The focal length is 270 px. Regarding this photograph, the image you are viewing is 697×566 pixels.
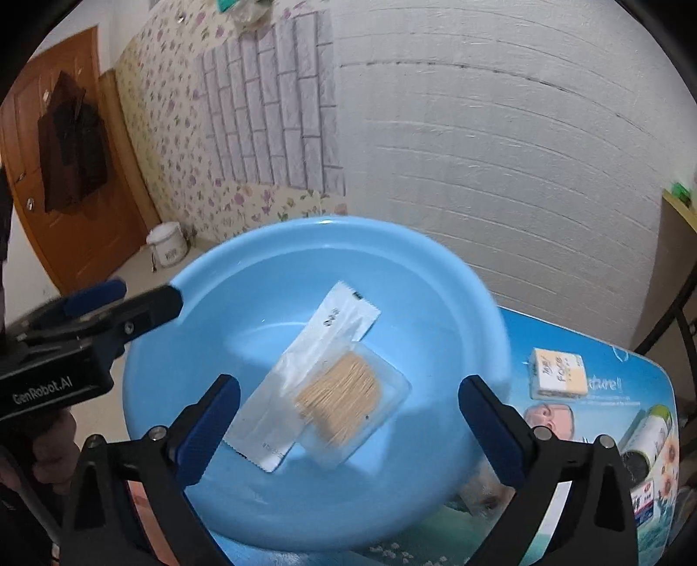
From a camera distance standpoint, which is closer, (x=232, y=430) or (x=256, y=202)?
(x=232, y=430)

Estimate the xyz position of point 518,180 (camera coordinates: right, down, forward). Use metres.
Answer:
(0.402, -0.281, 0.494)

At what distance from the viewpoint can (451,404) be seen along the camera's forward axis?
0.149m

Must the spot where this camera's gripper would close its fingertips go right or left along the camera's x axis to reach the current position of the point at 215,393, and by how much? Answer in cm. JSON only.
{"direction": "left", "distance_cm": 5.2}

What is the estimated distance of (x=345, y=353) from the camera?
22.9cm

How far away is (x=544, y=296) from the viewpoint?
0.640 metres

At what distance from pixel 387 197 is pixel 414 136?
0.654ft

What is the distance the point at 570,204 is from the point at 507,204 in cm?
17.3

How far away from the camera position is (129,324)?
88mm

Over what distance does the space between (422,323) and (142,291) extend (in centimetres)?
165.7

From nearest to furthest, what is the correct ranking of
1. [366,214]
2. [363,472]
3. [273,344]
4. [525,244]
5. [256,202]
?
[363,472]
[273,344]
[525,244]
[366,214]
[256,202]

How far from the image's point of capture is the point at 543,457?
0.053m

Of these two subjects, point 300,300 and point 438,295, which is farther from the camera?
point 300,300

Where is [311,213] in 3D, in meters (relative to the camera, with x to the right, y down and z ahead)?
(-0.133, -0.301, 0.896)

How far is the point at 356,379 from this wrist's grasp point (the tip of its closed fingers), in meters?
0.085

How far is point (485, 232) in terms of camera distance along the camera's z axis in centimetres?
63.1

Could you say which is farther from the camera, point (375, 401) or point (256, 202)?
point (256, 202)

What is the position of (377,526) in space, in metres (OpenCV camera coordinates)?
(0.011, 0.087, 0.074)

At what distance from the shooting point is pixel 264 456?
170mm

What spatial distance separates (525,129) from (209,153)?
1.145 meters

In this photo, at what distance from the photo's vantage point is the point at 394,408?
0.648 feet

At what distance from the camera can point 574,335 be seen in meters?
0.237

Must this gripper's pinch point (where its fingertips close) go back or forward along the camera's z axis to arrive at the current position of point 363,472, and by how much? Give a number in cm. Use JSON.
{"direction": "forward", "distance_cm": 2.7}

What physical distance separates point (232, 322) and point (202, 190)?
47.49 inches

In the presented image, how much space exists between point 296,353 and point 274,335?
2.06 inches

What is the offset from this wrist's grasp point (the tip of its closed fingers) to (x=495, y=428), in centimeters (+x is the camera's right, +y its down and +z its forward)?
(5.1, 0.9, -5.3)

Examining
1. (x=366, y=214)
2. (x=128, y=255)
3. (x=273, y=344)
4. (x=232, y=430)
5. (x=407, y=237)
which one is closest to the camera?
(x=232, y=430)
